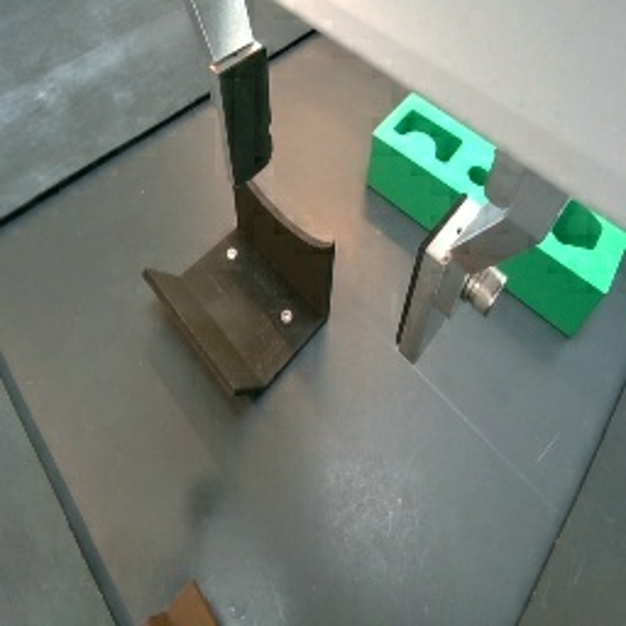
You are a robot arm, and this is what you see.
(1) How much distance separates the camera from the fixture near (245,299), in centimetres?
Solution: Its depth is about 34.2 cm.
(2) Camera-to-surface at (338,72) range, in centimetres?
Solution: Estimated at 52.3 cm.
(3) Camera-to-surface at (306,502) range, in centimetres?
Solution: Its depth is about 27.4 cm.
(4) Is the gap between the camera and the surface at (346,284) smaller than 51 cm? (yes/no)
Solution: yes
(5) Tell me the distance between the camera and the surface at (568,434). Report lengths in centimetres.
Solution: 30.0 cm, roughly.
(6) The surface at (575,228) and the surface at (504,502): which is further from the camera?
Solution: The surface at (575,228) lies farther out.
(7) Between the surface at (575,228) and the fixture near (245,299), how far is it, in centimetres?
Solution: It's about 31.3 cm.
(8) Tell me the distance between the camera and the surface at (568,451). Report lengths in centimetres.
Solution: Looks like 29.3 cm.
